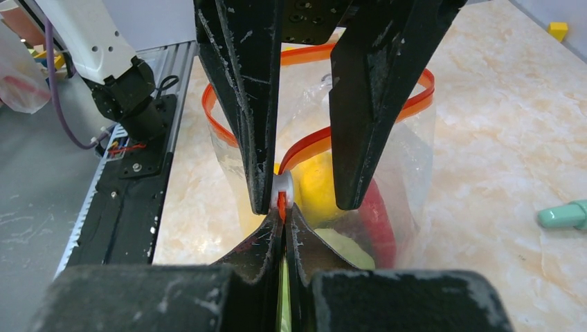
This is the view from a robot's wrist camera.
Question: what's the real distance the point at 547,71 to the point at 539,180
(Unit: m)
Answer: roughly 0.238 meters

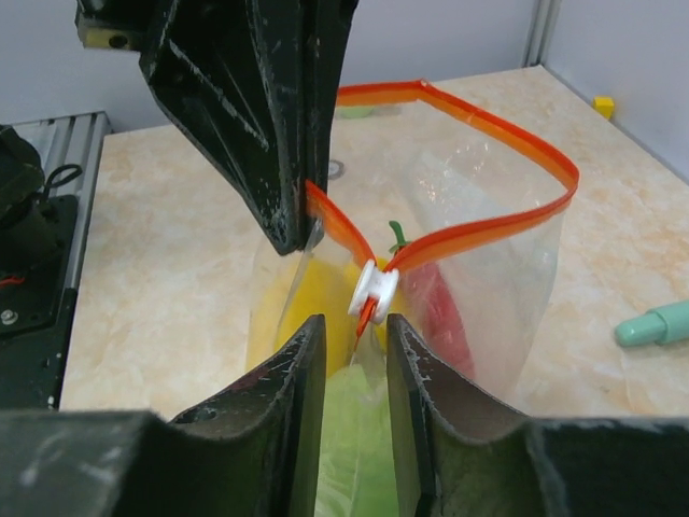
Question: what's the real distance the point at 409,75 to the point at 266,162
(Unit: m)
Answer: roughly 0.713 meters

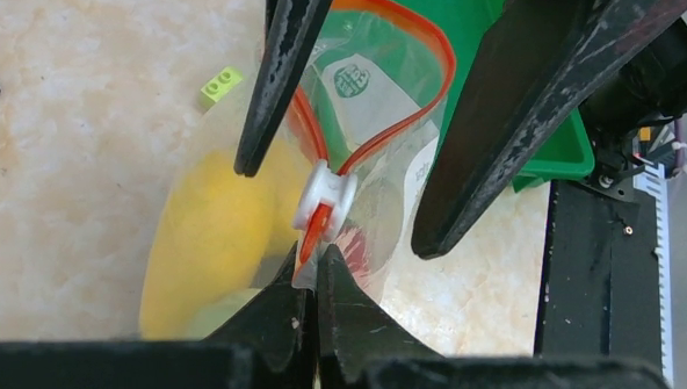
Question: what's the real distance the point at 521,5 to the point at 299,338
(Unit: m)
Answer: roughly 0.081 meters

